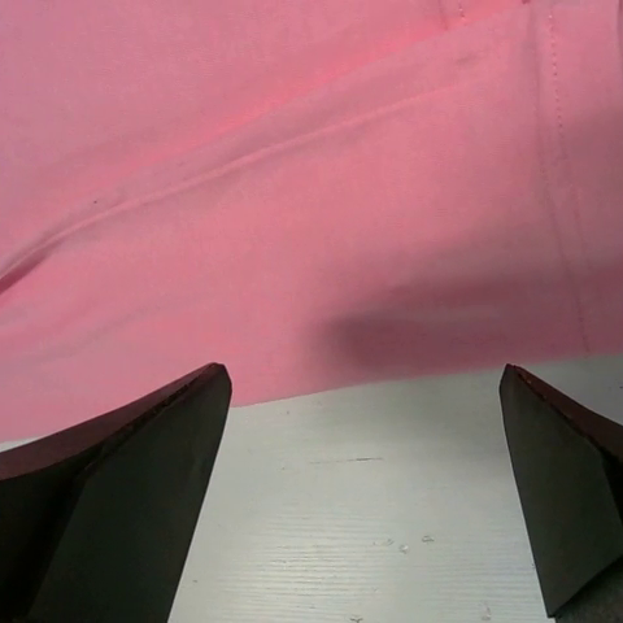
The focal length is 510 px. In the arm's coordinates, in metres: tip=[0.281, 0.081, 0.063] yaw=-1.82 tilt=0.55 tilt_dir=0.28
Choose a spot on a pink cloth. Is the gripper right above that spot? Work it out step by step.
Pink cloth: pixel (309, 195)
Spot straight below the gripper: (410, 309)
Error right in the picture ~ -0.039 m
Error up in the picture ~ 0.042 m
Picture right, in the arm's axes = (cos(yaw), sin(yaw)) = (cos(-1.82), sin(-1.82)) = (-0.247, -0.969)
Picture up, in the arm's axes = (-sin(yaw), cos(yaw)) = (0.969, -0.247)
Move = error right * picture right + error up * picture up = -0.039 * (-0.247, -0.969) + 0.042 * (0.969, -0.247) = (0.050, 0.027) m
Target = tip + move = (0.281, 0.081) + (0.050, 0.027) = (0.331, 0.108) m
Distance to move = sqrt(0.050**2 + 0.027**2) = 0.057 m
Lined up (within 0.02 m)? 0.057 >= 0.02, so no
